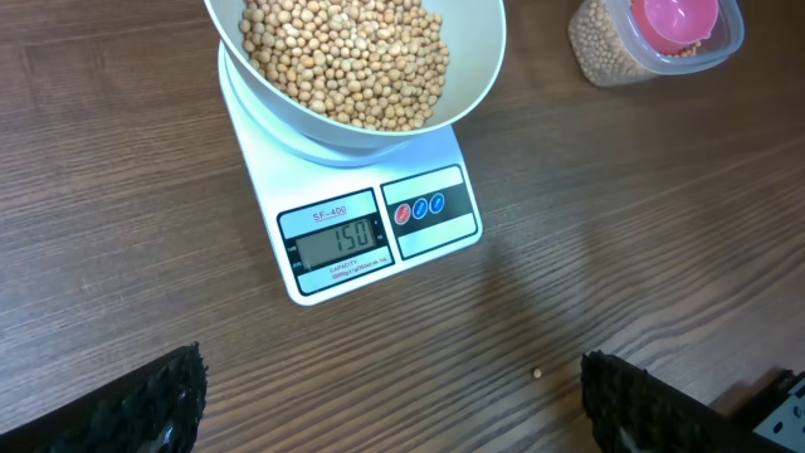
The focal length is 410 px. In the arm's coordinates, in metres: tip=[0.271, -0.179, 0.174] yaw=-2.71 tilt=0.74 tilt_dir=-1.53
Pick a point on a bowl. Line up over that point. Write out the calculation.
Bowl: at (484, 76)
Where the gripper would land: (306, 336)
Offset right in the image ~ 0.081 m
Offset up in the image ~ 0.150 m
Image right, in the arm's axes = (cos(yaw), sin(yaw)) = (cos(-2.71), sin(-2.71)) = (-0.908, -0.418)
Image up, in the arm's axes = (-sin(yaw), cos(yaw)) = (0.418, -0.908)
Move = offset right * image right + offset up * image up = 0.081 * (-0.908, -0.418) + 0.150 * (0.418, -0.908) = (-0.011, -0.170) m
Target = tip + move = (0.271, -0.179) + (-0.011, -0.170) = (0.260, -0.349) m
Length of the move = sqrt((-0.011)**2 + (-0.170)**2) = 0.170 m
Already lined up (within 0.02 m)? 0.170 >= 0.02, so no
